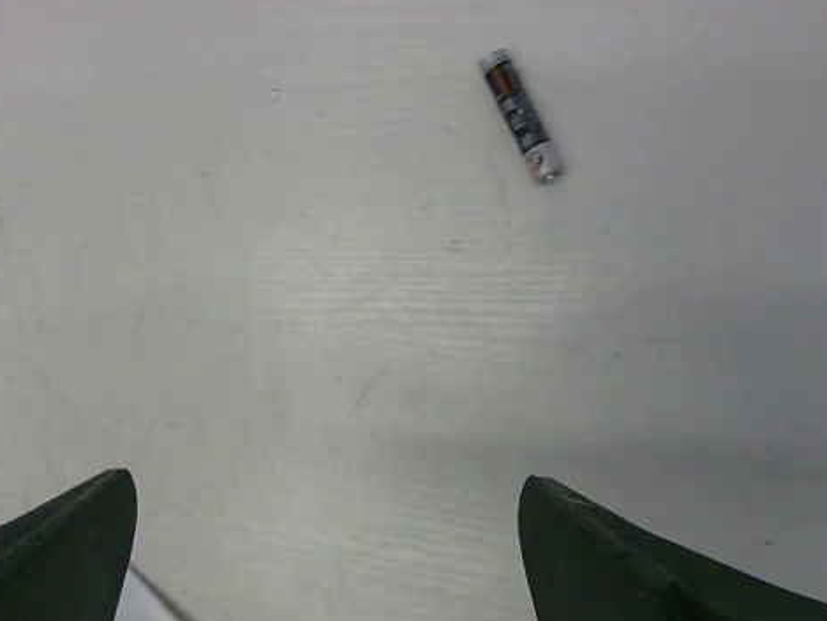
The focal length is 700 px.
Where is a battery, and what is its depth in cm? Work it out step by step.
Location: (540, 152)
Endpoints: (491, 54), (553, 181)
Apparent span = √((553 − 491)² + (181 − 54)²) = 141 px
Physical span ≈ 4.6 cm
Distance from the camera = focal length × physical span ÷ apparent span = 700 × 4.6 ÷ 141 = 22.8 cm
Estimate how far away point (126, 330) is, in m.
0.280
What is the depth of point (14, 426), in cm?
30.4
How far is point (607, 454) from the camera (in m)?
0.223
